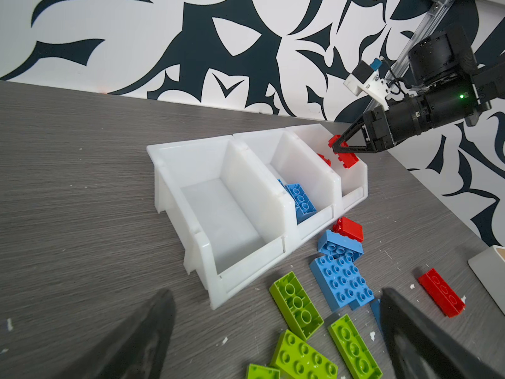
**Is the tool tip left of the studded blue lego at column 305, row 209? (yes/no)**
Yes.

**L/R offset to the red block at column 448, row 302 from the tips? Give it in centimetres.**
28.2 cm to the right.

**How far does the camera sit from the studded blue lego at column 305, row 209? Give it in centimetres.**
36.3 cm.

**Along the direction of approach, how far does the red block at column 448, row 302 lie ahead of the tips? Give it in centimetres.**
15.7 cm.

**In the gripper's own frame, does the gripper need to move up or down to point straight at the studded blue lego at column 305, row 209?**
Down.

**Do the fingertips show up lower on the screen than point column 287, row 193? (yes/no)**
Yes.

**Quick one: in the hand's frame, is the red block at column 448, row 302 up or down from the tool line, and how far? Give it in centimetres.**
22.7 cm down.

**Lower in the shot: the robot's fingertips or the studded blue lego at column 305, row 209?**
The robot's fingertips.

